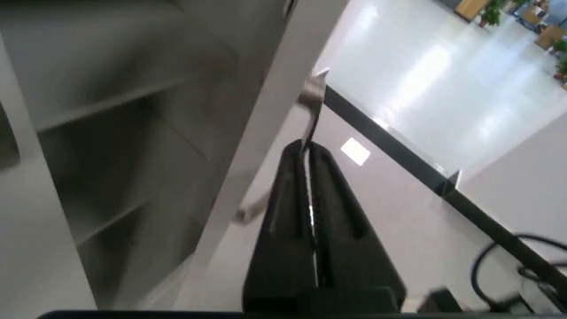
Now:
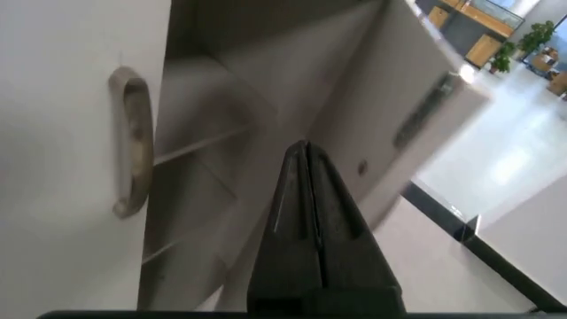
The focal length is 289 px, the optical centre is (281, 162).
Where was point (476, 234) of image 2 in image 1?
[456, 188]
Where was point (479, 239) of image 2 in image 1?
[459, 193]
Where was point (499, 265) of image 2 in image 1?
[476, 217]
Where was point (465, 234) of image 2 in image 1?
[446, 189]
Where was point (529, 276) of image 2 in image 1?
[503, 226]
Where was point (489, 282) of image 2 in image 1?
[466, 233]
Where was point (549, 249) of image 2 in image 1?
[524, 200]
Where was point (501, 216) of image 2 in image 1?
[482, 170]
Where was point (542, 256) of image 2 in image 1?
[517, 207]
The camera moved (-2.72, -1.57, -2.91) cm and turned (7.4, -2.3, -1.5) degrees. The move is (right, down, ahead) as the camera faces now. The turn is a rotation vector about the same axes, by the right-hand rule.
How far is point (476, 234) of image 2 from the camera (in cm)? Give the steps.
In image 1: (456, 188)
Lens distortion: small
With the camera's turn undone = (456, 188) rotated by (-7.4, 2.3, 1.5) degrees = (475, 232)
Parallax in y = 232 - 234 = -2 px, too small to triangulate
Depth by eye ~ 128.1 cm
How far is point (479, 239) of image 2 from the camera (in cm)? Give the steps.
In image 1: (459, 193)
Lens distortion: small
With the camera's turn undone = (459, 193) rotated by (-7.4, 2.3, 1.5) degrees = (479, 238)
Parallax in y = 238 - 239 = -1 px, too small to triangulate
Depth by eye ~ 127.1 cm
